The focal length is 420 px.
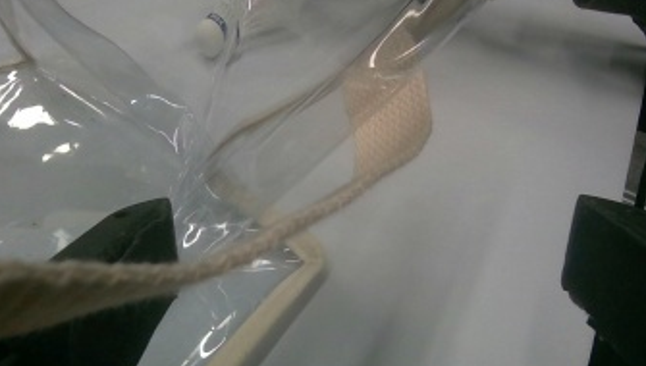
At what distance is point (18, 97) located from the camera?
0.793ft

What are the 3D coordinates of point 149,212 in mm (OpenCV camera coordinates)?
(-33, 6, 79)

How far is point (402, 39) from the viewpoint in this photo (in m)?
0.121

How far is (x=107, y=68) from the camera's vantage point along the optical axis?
27.2 centimetres

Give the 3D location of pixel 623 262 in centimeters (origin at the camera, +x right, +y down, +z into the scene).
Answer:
(5.0, 1.3, 6.8)

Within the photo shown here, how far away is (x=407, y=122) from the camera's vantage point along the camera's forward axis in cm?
11.1

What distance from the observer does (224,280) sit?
0.570 feet

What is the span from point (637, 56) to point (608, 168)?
0.182 m

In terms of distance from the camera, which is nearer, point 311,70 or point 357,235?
point 357,235

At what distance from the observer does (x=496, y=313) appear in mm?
182

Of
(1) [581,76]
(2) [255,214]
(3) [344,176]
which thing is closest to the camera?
(2) [255,214]

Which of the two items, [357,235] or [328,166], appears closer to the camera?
[357,235]

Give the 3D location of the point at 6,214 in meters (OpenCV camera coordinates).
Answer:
(-0.142, 0.014, 0.188)

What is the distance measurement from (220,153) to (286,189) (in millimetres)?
43

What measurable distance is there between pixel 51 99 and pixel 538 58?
359 millimetres

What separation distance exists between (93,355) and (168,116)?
0.663 feet

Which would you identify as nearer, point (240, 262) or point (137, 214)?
point (137, 214)

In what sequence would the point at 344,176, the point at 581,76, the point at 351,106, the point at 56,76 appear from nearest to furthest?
the point at 351,106 < the point at 344,176 < the point at 56,76 < the point at 581,76

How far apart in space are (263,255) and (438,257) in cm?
8.4

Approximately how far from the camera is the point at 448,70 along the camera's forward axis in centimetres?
31.8

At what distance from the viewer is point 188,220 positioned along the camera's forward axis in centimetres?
18.9

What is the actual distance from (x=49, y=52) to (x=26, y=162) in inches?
4.19

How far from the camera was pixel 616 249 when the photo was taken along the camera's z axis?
2.77 inches
